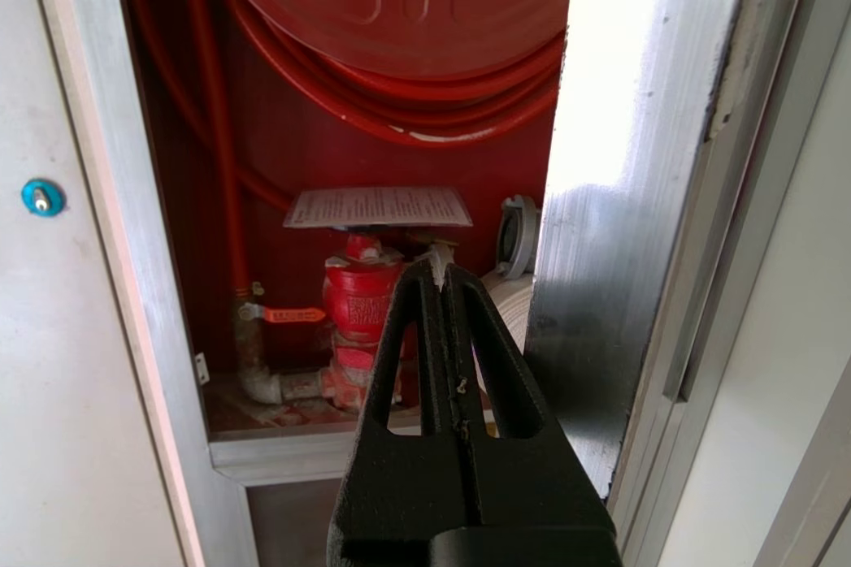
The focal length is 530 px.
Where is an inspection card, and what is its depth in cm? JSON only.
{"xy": [377, 207], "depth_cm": 59.5}
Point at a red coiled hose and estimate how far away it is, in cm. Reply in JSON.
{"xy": [424, 89], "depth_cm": 51.5}
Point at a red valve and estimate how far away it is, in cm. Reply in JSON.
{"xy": [360, 292], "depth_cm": 62.6}
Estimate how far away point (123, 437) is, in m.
0.877
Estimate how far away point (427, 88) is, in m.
0.516
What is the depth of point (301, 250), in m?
0.695
